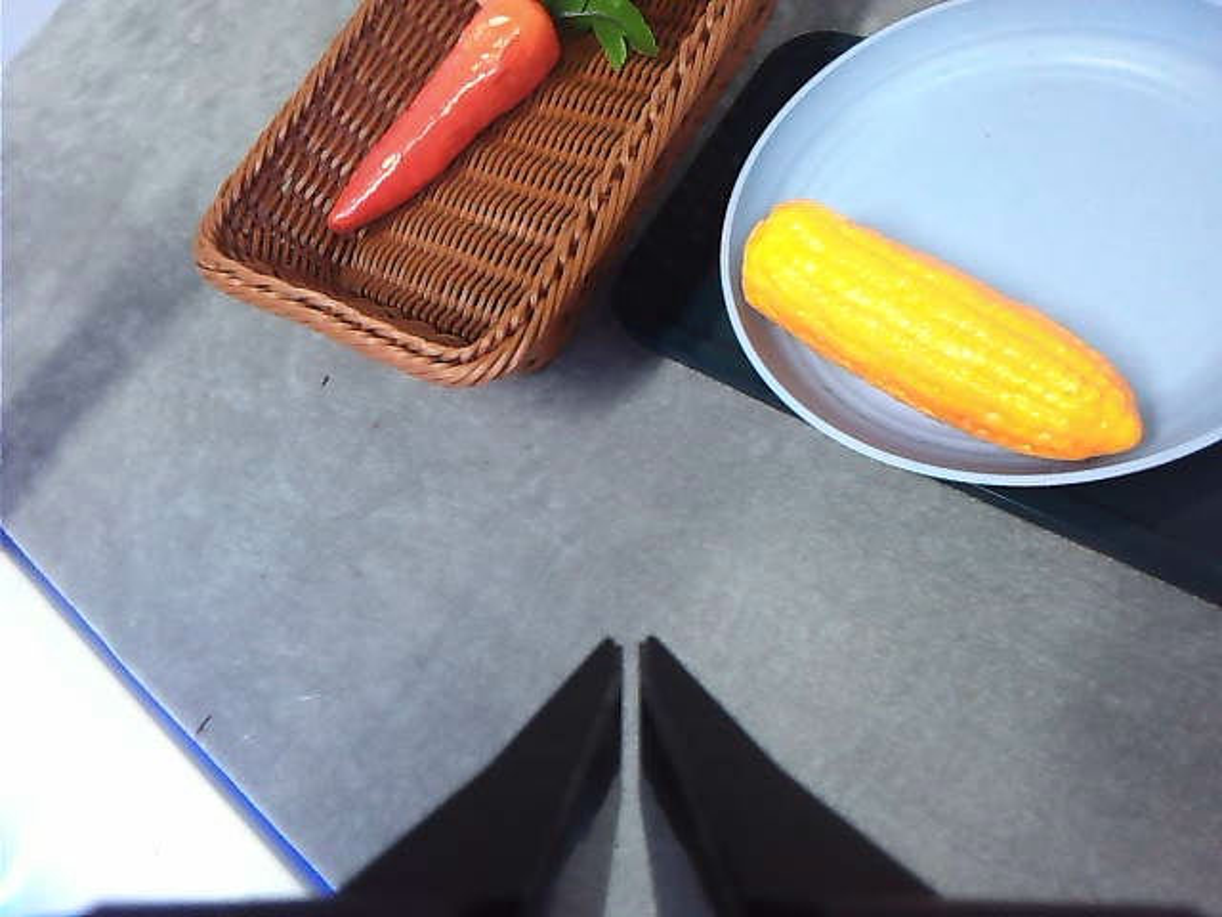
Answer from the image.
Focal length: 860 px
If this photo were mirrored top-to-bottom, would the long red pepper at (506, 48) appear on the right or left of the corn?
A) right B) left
B) left
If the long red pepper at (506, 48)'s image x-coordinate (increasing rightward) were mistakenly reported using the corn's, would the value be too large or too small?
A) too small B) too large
B) too large
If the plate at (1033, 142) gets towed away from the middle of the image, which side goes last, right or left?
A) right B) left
B) left
